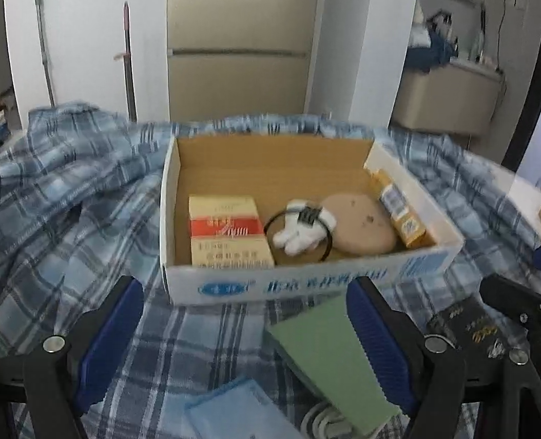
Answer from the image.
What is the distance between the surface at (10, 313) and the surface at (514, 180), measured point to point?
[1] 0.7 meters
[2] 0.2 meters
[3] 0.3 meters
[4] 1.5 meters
1

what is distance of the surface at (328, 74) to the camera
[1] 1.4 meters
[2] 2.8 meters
1

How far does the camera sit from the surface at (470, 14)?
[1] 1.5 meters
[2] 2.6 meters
1

